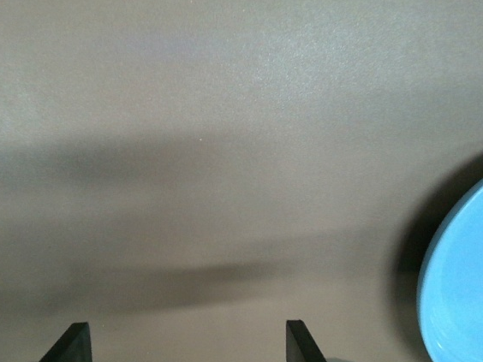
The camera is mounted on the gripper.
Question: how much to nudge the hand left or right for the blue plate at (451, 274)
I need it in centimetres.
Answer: 17.1 centimeters right or so.

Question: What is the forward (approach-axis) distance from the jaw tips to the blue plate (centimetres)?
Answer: The blue plate is 5.4 centimeters ahead.

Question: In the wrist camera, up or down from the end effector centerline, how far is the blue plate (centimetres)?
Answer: Approximately 0.7 centimeters up.

